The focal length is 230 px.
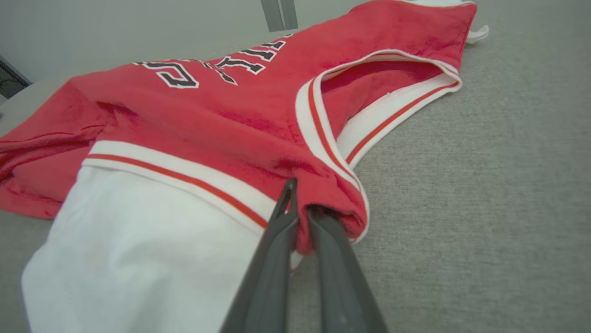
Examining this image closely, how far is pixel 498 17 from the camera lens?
8.50 inches

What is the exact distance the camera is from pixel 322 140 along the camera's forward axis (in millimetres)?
116

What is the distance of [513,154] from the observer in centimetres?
12.5

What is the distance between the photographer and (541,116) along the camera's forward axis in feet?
0.45

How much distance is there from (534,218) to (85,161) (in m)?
0.24

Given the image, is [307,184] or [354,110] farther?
[354,110]

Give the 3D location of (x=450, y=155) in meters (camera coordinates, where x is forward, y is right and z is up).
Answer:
(0.131, 0.091, 0.006)

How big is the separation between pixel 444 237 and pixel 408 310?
38 millimetres

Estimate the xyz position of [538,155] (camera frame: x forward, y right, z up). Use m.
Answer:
(0.122, 0.137, 0.006)

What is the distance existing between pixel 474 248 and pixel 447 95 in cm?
10.8

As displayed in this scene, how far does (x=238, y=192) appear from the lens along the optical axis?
0.366 feet

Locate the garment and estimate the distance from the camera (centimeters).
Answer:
[222,120], 12.2 centimeters

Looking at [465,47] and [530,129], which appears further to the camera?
[465,47]

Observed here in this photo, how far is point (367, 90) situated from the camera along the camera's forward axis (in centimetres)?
15.3

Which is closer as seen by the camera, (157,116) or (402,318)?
(402,318)

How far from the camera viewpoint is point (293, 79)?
0.16m

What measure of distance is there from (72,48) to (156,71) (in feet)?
2.74

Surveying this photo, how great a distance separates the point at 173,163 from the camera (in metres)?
0.12
